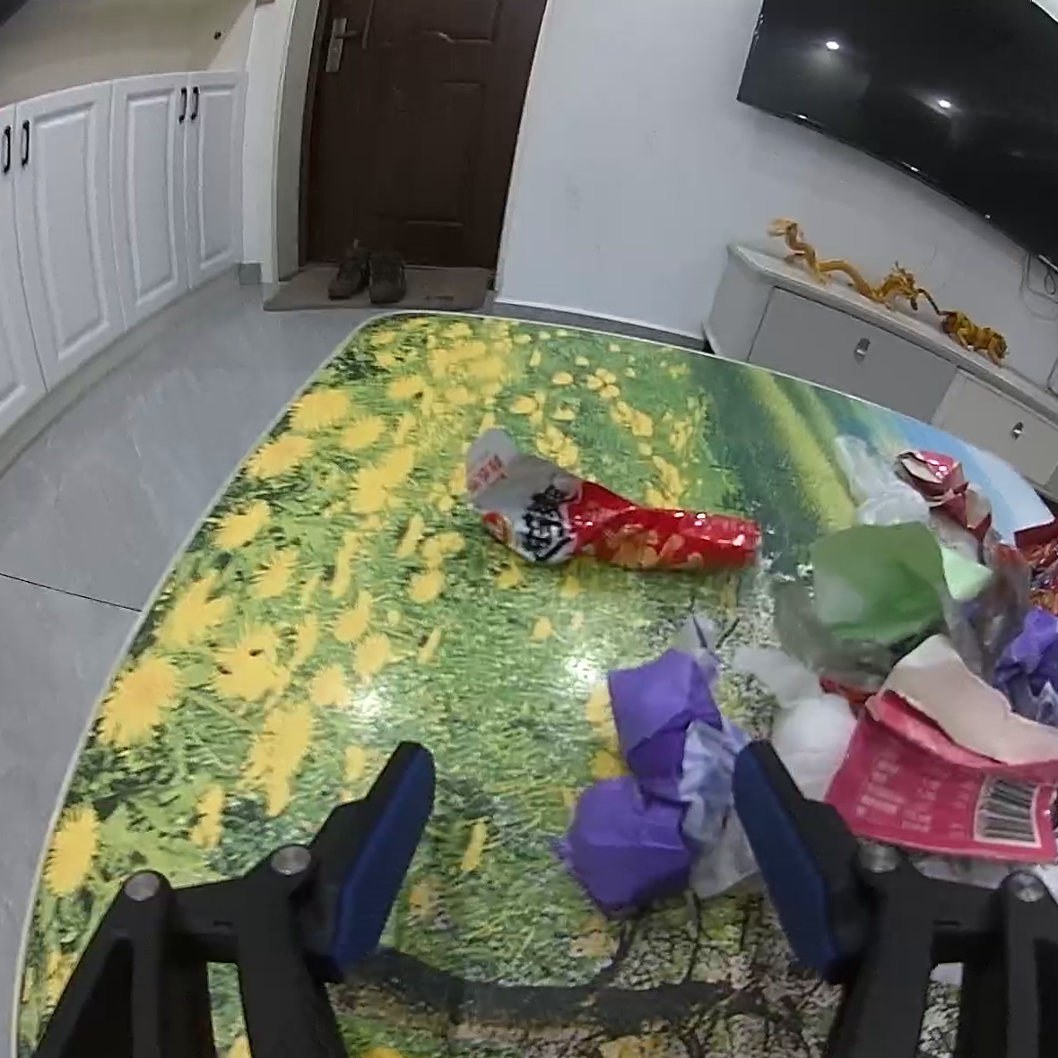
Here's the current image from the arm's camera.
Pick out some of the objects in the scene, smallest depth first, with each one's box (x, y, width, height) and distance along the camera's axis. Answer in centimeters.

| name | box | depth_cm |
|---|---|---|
| purple crumpled paper | [555, 776, 137, 139] | 11.7 |
| purple crumpled paper | [608, 649, 115, 153] | 13.3 |
| green crumpled paper | [811, 523, 137, 123] | 15.2 |
| red plastic wrapper | [466, 429, 294, 141] | 19.8 |
| red plastic wrapper | [898, 450, 94, 90] | 27.3 |
| golden dragon figurine | [768, 218, 240, 146] | 114.1 |
| dark shoe | [328, 241, 42, 59] | 147.9 |
| dark shoe | [369, 251, 38, 55] | 149.6 |

